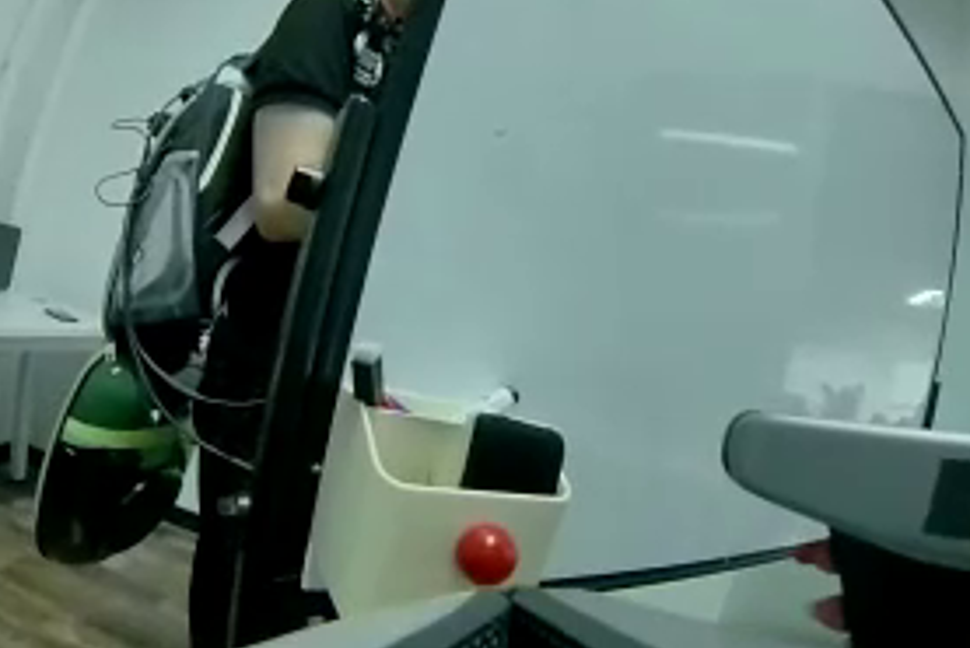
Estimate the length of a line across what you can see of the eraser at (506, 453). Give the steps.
Physical size ≈ 5.2 cm
Opposite edges: (470, 450), (560, 458)
Apparent size = √((560 - 470)² + (458 - 450)²) = 90 px
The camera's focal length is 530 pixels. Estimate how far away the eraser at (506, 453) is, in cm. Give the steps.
Depth = focal length × physical size / apparent size = 530 × 5.2 / 90 = 30.6 cm
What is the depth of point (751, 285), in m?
0.512
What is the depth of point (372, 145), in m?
0.305
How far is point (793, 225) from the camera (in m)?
0.546
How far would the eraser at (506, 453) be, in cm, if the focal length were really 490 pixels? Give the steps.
Depth = focal length × physical size / apparent size = 490 × 5.2 / 90 = 28.3 cm
